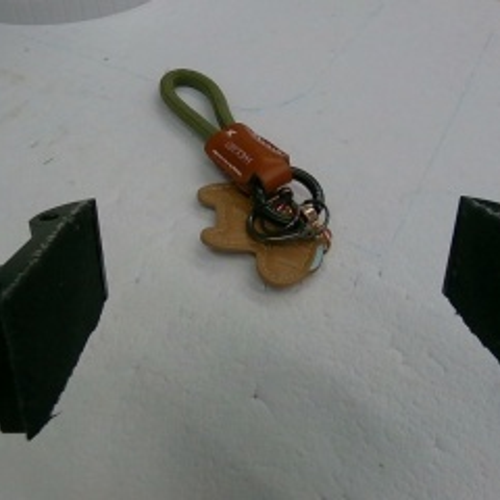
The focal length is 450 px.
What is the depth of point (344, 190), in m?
0.187
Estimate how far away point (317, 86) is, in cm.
23.5
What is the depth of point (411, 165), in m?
0.197
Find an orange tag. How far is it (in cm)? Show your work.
Position in the image: (251, 161)
Endpoints: (230, 178), (267, 141)
Size in pixels = √((267 - 230)² + (178 - 141)²) = 52 px
Real size ≈ 2.1 cm
Distance from the camera = focal length × real size / size in pixels = 450 × 2.1 / 52 = 18.2 cm
